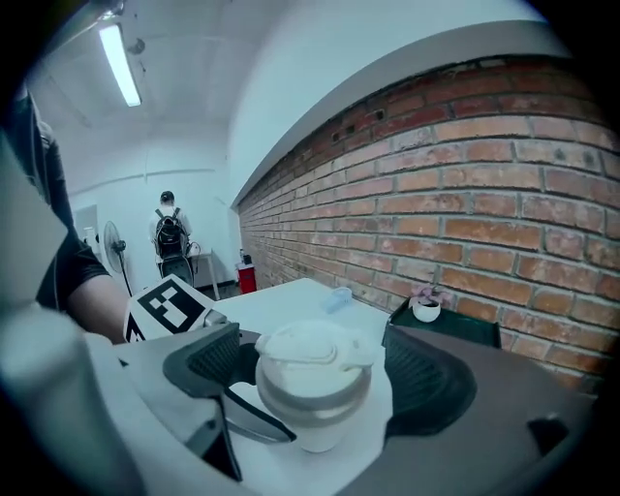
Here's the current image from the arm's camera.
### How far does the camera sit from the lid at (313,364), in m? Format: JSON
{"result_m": 0.077}

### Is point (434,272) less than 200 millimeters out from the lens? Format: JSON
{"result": false}

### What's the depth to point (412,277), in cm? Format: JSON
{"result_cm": 34.8}

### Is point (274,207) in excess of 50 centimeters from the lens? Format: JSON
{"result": true}

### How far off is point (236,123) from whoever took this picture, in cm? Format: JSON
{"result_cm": 135.1}

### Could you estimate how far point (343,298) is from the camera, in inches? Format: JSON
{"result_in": 18.9}

